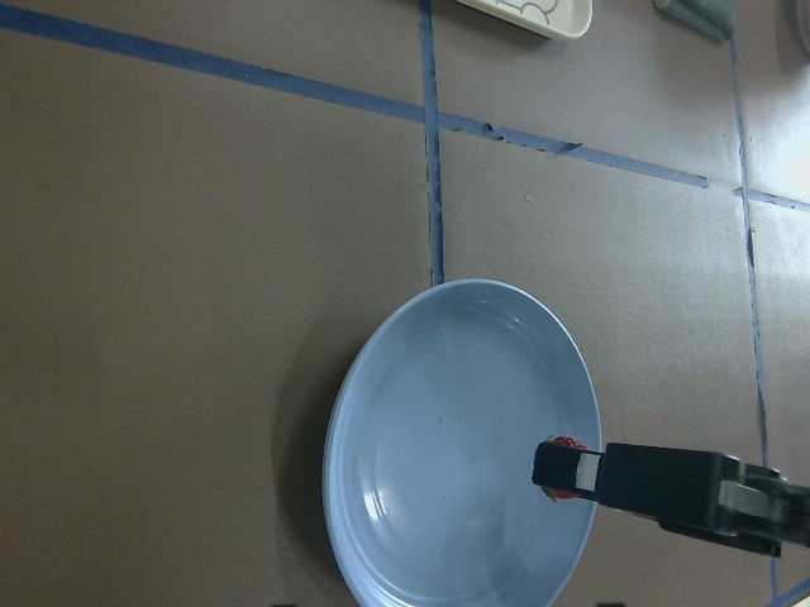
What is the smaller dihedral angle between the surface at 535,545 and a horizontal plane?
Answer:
24 degrees
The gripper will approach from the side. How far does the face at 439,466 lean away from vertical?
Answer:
88 degrees
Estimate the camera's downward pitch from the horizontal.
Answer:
54 degrees
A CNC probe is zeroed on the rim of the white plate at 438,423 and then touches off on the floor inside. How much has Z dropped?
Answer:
2.1 cm
